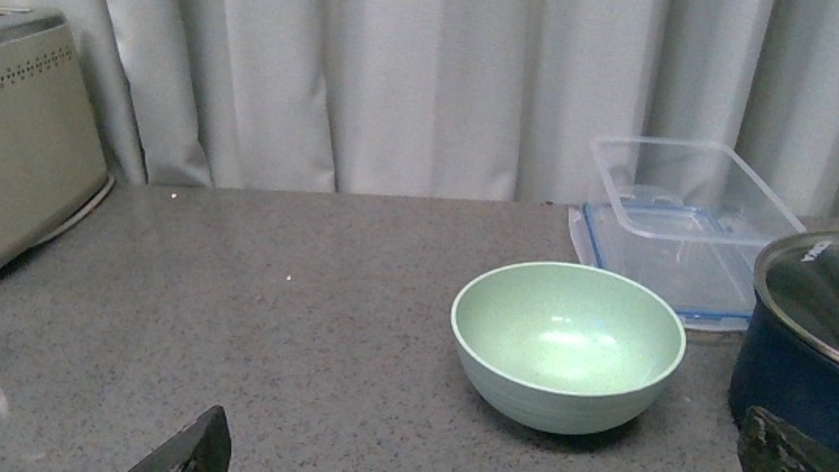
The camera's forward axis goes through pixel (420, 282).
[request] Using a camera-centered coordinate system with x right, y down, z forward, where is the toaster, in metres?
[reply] -0.351, -0.106, 0.529
